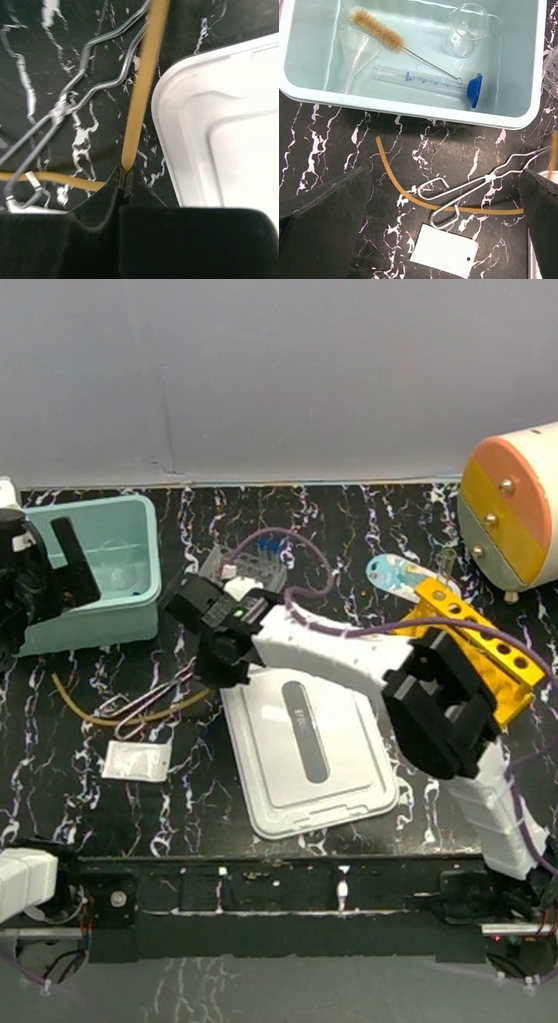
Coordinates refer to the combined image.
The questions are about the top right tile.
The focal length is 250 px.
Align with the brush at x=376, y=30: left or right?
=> Left, as far as I can tell.
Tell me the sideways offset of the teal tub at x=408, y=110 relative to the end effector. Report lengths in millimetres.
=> Maybe 38 millimetres to the left.
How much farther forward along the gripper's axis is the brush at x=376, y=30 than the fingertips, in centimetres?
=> About 30.7 centimetres, forward only.
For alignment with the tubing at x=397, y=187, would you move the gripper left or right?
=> From what I can see, left.
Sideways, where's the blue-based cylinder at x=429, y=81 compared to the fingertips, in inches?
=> 1.1 inches to the left, approximately.
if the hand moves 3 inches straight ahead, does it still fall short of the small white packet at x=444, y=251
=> no
